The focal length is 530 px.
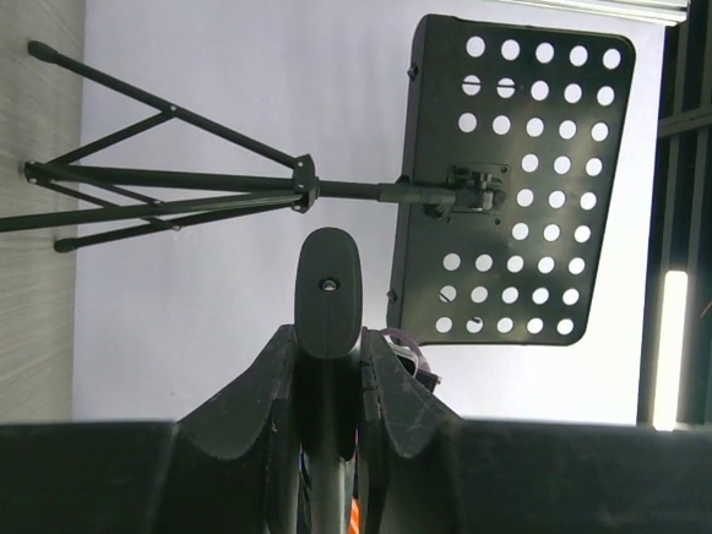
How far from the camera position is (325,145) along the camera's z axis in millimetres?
823

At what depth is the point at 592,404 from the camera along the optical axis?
93.4cm

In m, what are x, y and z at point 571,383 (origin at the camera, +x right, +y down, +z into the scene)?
(0.371, 0.202, 0.923)

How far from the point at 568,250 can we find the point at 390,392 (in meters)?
0.667

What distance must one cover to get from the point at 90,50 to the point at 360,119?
404mm

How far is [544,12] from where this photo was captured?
884mm

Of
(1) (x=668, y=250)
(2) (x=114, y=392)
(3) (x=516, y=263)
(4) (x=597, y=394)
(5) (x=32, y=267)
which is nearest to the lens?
(5) (x=32, y=267)

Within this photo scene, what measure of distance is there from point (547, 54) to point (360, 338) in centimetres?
61.8

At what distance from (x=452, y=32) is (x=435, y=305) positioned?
1.082 ft

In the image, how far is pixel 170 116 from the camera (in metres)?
0.568

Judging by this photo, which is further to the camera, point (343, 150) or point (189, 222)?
point (343, 150)

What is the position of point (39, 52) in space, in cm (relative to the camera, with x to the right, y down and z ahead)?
(-33.4, -22.8, 54.4)

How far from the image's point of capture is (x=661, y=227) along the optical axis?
232.4 cm

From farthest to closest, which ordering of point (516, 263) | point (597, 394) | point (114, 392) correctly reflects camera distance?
1. point (597, 394)
2. point (114, 392)
3. point (516, 263)

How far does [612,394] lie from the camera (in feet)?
3.087

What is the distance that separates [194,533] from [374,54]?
86.9 centimetres

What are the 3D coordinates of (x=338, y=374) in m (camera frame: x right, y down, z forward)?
(-0.004, 0.022, 0.109)

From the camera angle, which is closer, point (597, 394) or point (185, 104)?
point (185, 104)

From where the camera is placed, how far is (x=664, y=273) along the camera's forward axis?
229.1cm

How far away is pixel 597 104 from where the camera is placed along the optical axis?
0.657 m

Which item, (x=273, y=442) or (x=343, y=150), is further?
(x=343, y=150)

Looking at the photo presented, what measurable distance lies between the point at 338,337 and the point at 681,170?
2.689 meters

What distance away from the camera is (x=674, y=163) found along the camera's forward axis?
7.720 ft
